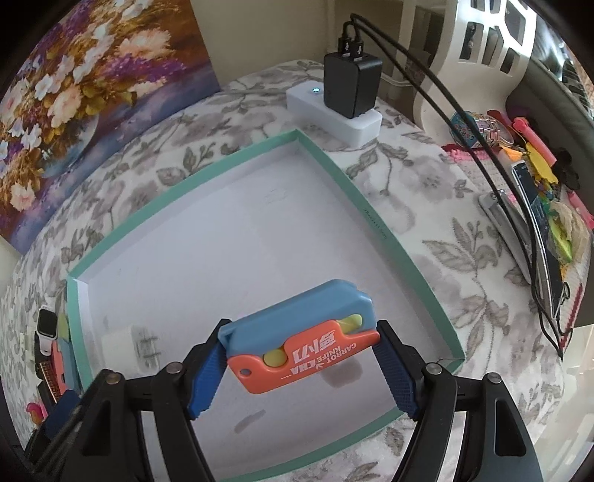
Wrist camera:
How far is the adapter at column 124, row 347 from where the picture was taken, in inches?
5.0

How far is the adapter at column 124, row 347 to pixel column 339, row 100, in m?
0.287

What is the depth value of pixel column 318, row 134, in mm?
225

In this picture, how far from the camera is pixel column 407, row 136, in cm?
22.3

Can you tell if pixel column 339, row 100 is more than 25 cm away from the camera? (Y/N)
N.

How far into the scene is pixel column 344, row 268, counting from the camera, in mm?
168

